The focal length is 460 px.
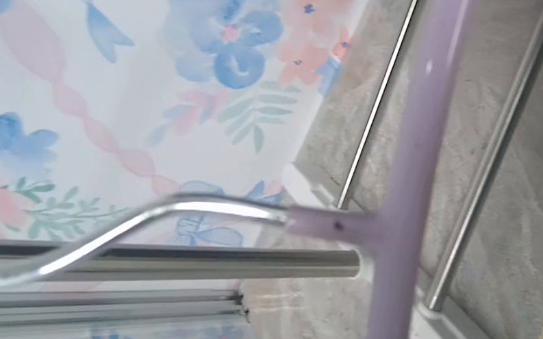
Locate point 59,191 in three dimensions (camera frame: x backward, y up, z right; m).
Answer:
(-0.611, -0.020, -0.231)

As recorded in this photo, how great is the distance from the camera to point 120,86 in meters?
0.561

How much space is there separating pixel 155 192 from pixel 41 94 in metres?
0.172

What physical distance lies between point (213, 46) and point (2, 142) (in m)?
0.232

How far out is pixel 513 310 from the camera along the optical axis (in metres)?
0.333

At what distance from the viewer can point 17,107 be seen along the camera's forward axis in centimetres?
54.5

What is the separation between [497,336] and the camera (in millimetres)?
343

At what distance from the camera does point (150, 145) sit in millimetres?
612

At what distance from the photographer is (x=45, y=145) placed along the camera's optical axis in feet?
1.888

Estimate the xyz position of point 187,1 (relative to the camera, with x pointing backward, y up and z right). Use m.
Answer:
(-0.528, 0.174, -0.085)

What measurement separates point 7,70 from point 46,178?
125 millimetres

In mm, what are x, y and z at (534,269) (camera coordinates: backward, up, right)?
(-322, -73, 202)

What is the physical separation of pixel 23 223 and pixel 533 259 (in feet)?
1.831

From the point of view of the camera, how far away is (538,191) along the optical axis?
1.063 feet

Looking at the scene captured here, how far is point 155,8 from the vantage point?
52.5 cm

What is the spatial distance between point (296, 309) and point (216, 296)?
0.204 metres

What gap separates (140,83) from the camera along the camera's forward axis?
1.854 ft
